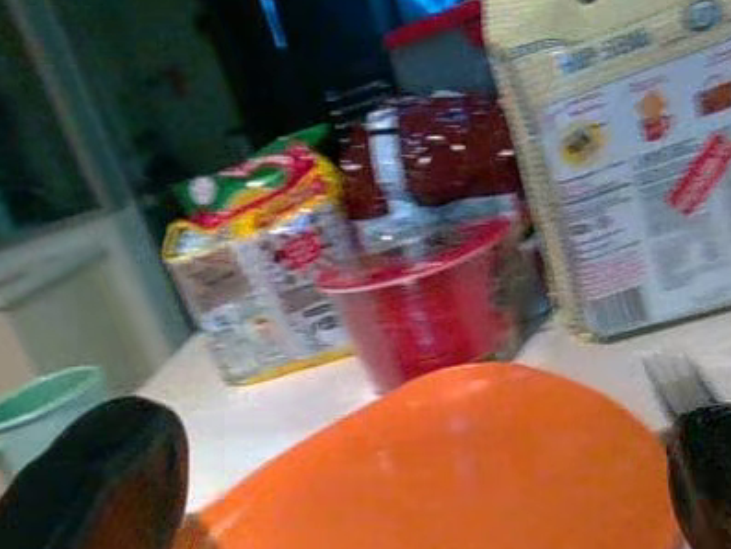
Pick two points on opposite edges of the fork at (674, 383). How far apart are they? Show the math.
Actual span ≈ 2.6 cm
Edge pixels: (654, 394), (700, 370)
Apparent span = √((700 − 654)² + (394 − 370)²) = 52 px
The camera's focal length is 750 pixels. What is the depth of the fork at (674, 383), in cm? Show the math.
Depth = focal length × actual span / apparent span = 750 × 2.6 / 52 = 37.5 cm
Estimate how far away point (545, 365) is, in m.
0.441
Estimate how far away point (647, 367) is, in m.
0.395
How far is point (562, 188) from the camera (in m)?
0.405
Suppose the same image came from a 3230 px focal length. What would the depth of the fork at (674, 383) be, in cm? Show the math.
Depth = focal length × actual span / apparent span = 3230 × 2.6 / 52 = 161.5 cm
